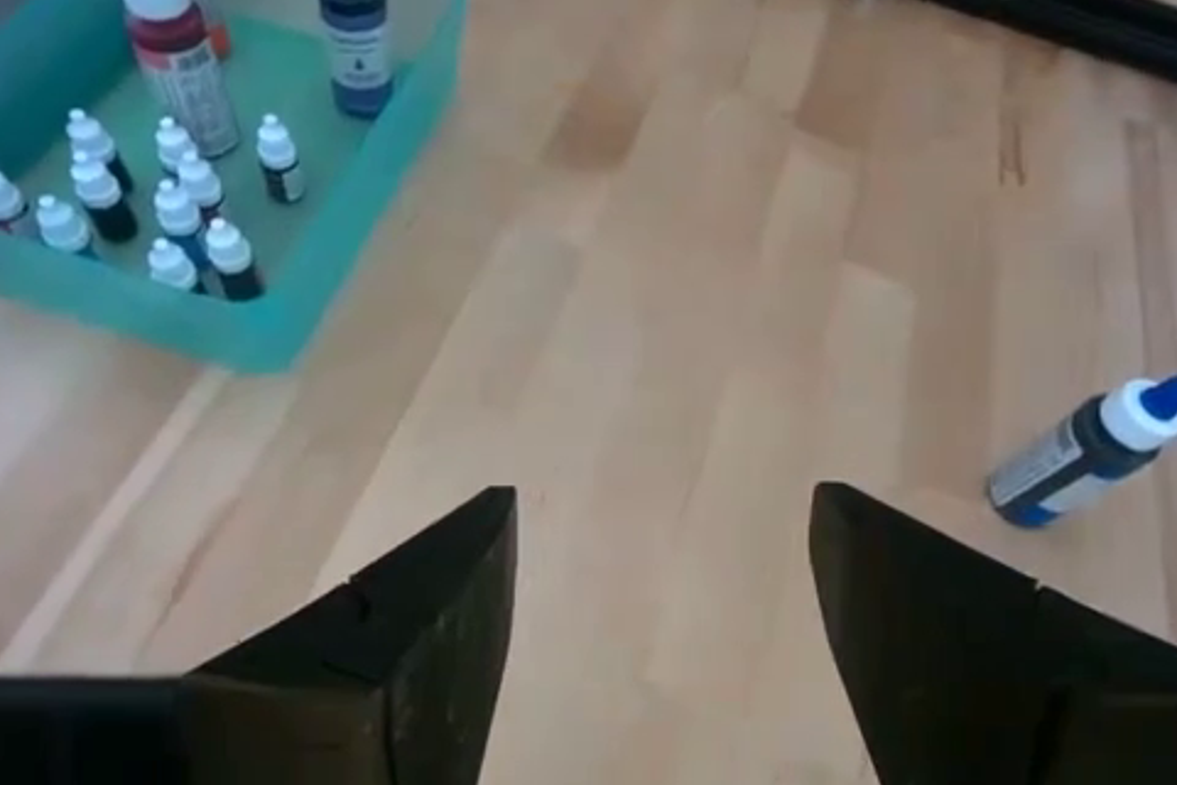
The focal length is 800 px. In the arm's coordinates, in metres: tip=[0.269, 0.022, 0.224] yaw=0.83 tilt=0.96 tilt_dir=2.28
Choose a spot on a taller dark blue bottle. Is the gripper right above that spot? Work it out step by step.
Taller dark blue bottle: pixel (354, 25)
Where the gripper would land: (527, 777)
Offset right in the image ≈ -0.115 m
Offset up in the image ≈ 0.345 m
Image right, in the arm's axes = (cos(yaw), sin(yaw)) = (cos(0.83), sin(0.83)) = (0.675, 0.738)
Image up, in the arm's axes = (-sin(yaw), cos(yaw)) = (-0.738, 0.675)
Move = offset right * image right + offset up * image up = -0.115 * (0.675, 0.738) + 0.345 * (-0.738, 0.675) = (-0.332, 0.148) m
New position = tip + move = (0.269, 0.022) + (-0.332, 0.148) = (-0.063, 0.170) m
Length of the move = sqrt((-0.332)^2 + 0.148^2) = 0.363 m
Lined up (within 0.02 m)? 0.363 >= 0.02, so no
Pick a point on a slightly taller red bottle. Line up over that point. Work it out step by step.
Slightly taller red bottle: pixel (175, 60)
Where the gripper would land: (527, 777)
Offset right in the image ≈ -0.191 m
Offset up in the image ≈ 0.297 m
Image right, in the arm's axes = (cos(yaw), sin(yaw)) = (cos(0.83), sin(0.83)) = (0.675, 0.738)
Image up, in the arm's axes = (-sin(yaw), cos(yaw)) = (-0.738, 0.675)
Move = offset right * image right + offset up * image up = -0.191 * (0.675, 0.738) + 0.297 * (-0.738, 0.675) = (-0.348, 0.060) m
New position = tip + move = (0.269, 0.022) + (-0.348, 0.060) = (-0.079, 0.082) m
Length of the move = sqrt((-0.348)^2 + 0.060^2) = 0.353 m
Lined up already (within 0.02 m)? 0.353 >= 0.02, so no
